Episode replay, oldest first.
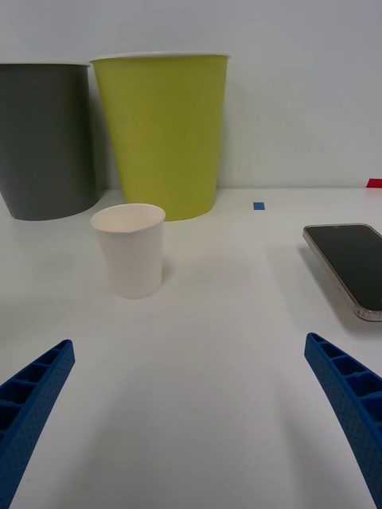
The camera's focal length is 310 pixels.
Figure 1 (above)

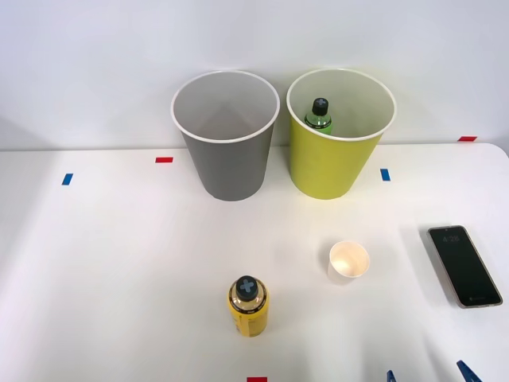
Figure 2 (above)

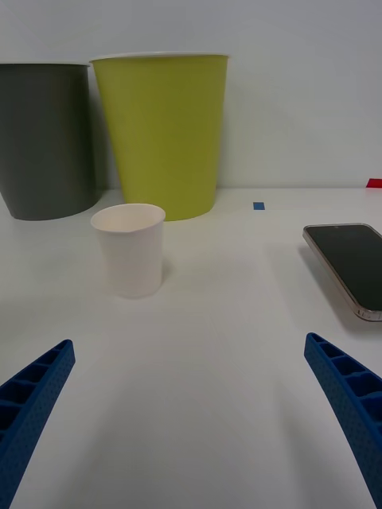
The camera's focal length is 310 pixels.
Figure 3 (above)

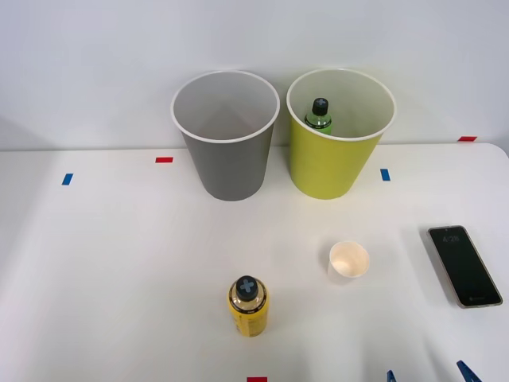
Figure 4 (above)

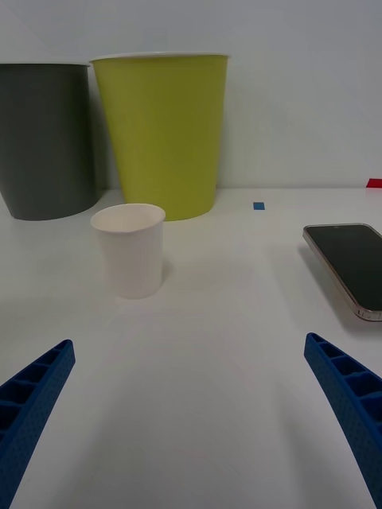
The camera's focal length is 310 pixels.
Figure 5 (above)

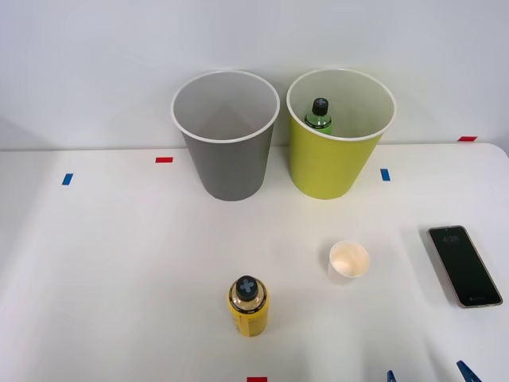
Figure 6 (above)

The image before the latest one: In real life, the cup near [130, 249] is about 0.10 m long.
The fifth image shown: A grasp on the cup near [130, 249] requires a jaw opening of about 0.06 m.
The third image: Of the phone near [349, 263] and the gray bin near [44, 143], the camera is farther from the gray bin.
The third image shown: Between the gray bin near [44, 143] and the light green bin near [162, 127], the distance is 0.19 m.
